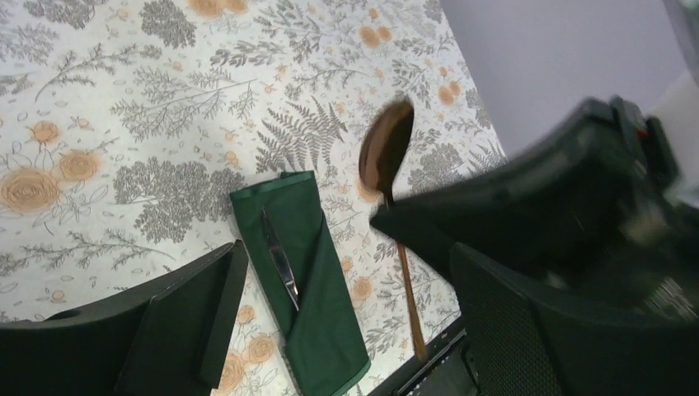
Of point (188, 147) and point (448, 190), which one is farther from the camera?
(1) point (448, 190)
(2) point (188, 147)
=> (2) point (188, 147)
Compute the depth of point (82, 66) in camera coordinates.
(1) 8.6 centimeters
(2) 17.2 centimeters
(3) 69.1 centimeters
(4) 34.5 centimeters
=> (4) 34.5 centimeters
Pick the farther one: the silver utensil at (280, 260) or point (588, 256).
(1) point (588, 256)
(2) the silver utensil at (280, 260)
=> (2) the silver utensil at (280, 260)
Find the distance between point (300, 184) and the camera.
(1) 23.5 centimeters
(2) 42.3 centimeters
=> (2) 42.3 centimeters
depth of point (300, 213)
(1) 41.9 centimeters
(2) 19.5 centimeters
(3) 90.2 centimeters
=> (1) 41.9 centimeters
What's the z-distance of point (260, 41) from the camera?
(1) 20.6 centimeters
(2) 46.8 centimeters
(3) 31.0 centimeters
(4) 70.6 centimeters
=> (2) 46.8 centimeters
